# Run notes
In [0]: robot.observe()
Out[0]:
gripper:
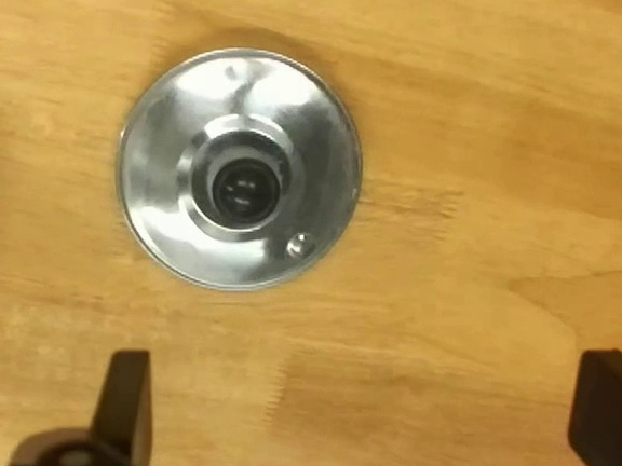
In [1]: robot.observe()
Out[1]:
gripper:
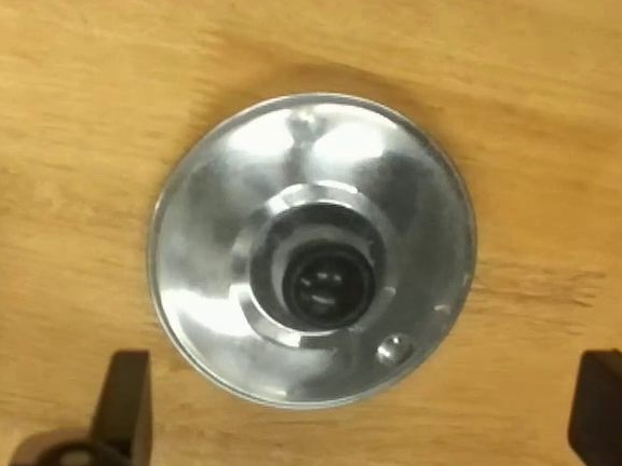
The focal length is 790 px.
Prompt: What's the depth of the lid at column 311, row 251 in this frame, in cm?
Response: Looks like 22.9 centimetres.

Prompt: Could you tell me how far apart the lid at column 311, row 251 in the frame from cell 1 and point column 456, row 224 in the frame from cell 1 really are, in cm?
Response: Somewhere around 4.4 centimetres.

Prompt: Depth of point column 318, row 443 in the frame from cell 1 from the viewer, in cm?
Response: Point column 318, row 443 in the frame from cell 1 sits about 26.2 centimetres away.

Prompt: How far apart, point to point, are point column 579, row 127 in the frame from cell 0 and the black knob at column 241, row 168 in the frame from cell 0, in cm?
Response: It comes to 13.8 centimetres.

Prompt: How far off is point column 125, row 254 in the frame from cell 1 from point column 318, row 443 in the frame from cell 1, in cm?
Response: I get 9.1 centimetres.

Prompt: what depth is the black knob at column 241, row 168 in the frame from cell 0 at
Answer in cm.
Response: Depth: 30.7 centimetres.

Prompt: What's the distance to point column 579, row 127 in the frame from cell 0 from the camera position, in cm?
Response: About 33.6 centimetres.

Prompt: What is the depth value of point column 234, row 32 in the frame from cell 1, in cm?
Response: 22.3 centimetres or so.

